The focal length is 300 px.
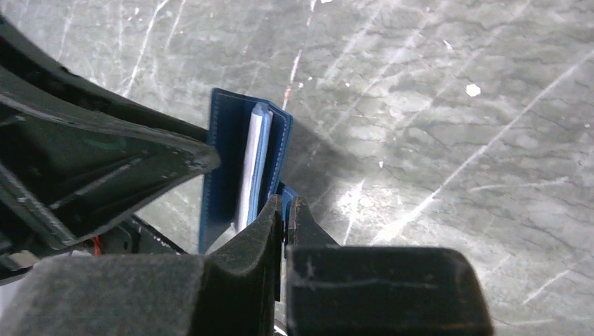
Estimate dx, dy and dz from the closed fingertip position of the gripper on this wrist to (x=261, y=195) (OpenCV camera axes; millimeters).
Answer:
(-18, -1, 31)

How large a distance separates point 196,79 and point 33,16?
305 mm

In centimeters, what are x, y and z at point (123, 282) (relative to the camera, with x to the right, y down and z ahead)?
(-1.9, 1.2, 3.1)

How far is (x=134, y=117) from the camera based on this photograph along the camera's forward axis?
15.7cm

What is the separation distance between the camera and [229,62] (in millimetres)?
252

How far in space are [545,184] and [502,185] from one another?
20mm

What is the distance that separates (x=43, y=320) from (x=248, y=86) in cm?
23.1

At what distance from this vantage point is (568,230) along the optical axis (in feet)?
0.525

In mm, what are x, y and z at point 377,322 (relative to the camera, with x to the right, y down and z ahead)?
(7, 15, 29)

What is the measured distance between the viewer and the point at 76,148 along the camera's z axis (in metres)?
0.136

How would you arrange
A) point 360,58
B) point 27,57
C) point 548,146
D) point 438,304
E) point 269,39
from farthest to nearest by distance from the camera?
point 269,39
point 360,58
point 548,146
point 27,57
point 438,304

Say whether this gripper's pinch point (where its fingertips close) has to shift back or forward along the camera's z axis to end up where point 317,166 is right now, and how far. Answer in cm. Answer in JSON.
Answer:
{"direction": "forward", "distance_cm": 7.7}

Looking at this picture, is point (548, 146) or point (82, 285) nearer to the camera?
point (82, 285)

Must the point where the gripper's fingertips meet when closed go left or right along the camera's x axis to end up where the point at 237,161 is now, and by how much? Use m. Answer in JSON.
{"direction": "left", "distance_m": 0.035}

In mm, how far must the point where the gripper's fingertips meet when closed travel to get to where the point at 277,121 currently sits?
50

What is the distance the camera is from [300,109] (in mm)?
226

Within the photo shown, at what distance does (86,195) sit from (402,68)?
188 millimetres

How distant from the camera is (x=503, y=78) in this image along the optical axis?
0.165m

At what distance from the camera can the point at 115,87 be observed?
1.080ft

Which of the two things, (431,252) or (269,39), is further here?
(269,39)

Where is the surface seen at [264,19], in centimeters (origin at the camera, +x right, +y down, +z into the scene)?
(-2.9, -11.2, 23.1)

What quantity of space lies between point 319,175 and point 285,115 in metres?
0.071

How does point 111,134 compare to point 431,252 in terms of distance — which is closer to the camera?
point 431,252

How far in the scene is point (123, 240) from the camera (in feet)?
1.128

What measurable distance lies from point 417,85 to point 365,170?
6.3 cm

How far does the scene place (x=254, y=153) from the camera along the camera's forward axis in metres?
0.172

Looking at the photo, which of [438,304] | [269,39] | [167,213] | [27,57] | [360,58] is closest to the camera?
[438,304]
